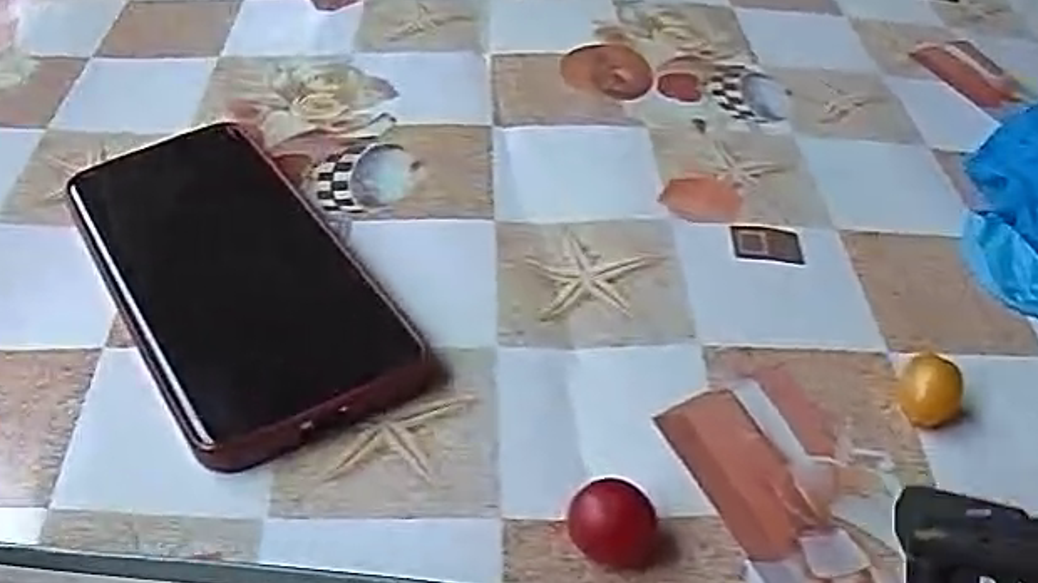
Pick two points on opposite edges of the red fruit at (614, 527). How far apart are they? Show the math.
True size ≈ 2.6 cm
Opposite edges: (591, 481), (636, 571)
Size in the image = √((636 - 591)² + (571 - 481)²) = 101 px
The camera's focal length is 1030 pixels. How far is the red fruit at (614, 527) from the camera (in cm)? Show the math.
Depth = focal length × true size / size in the image = 1030 × 2.6 / 101 = 26.5 cm
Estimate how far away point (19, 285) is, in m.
0.337
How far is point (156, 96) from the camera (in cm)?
42.6
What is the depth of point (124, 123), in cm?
41.1
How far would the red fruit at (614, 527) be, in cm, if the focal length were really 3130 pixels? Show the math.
Depth = focal length × true size / size in the image = 3130 × 2.6 / 101 = 80.6 cm
